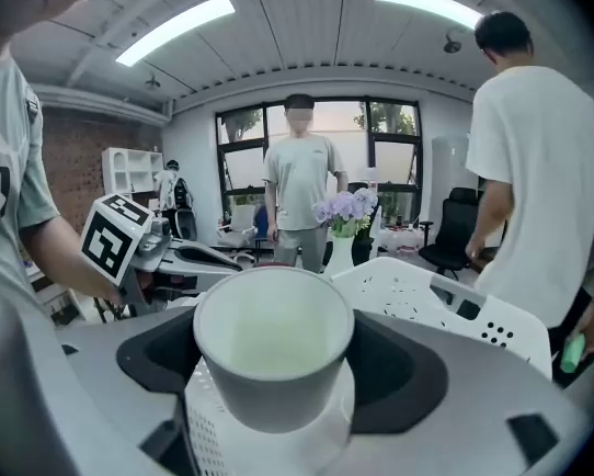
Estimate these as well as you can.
<question>Which has the larger depth value, the surface at (x=292, y=258) or the surface at (x=406, y=190)?</question>
<answer>The surface at (x=406, y=190).</answer>
<question>From where this photo was taken, how far away is the surface at (x=231, y=128)?</question>
<answer>2.48 m.</answer>
<question>How far are the surface at (x=396, y=106) and the surface at (x=292, y=258) from each other?</question>
<answer>3.02 m.</answer>
<question>How long would a straight line from the surface at (x=231, y=128) to the surface at (x=228, y=83) be?</question>
<answer>0.78 m.</answer>
<question>Give me the range from the camera to the surface at (x=396, y=106).</question>
<answer>2.13 m.</answer>
<question>how far is it the surface at (x=288, y=205) to the surface at (x=213, y=137)</question>
<answer>2.36 m.</answer>
<question>Looking at this photo, what's the depth of the surface at (x=213, y=137)?</question>
<answer>2.35 m.</answer>
